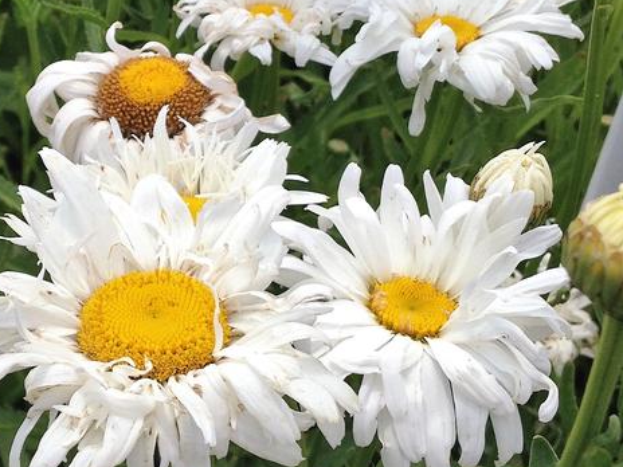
Question: i need the depth for the white daisy flower at (149, 337)
No need to be exact.
Answer: 0.36 m

Question: Measure how far the white daisy flower at (149, 337) and the slender stem at (594, 71) are from each other. No need to be exact.
Answer: 0.13 m

Question: Depth reading at the yellow disc floret at (153, 322)? No need to be exact.
Answer: 0.36 m

Question: How big is the yellow disc floret at (153, 322) along its longest side? No need to be exact.
Answer: 0.03 m

